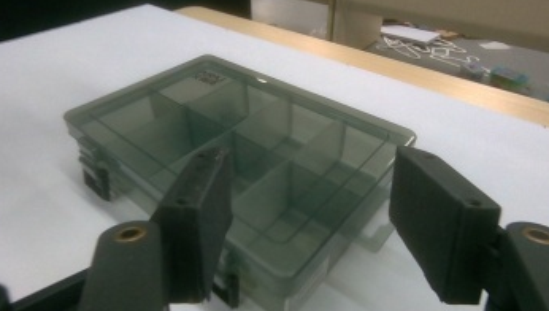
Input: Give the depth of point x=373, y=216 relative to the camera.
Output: 18.0 cm
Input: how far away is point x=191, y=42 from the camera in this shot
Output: 45.8 cm
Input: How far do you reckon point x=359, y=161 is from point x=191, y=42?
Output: 31.2 cm
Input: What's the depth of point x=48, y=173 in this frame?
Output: 25.7 cm
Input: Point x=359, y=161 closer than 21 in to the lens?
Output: yes
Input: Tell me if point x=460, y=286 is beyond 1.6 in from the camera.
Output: yes
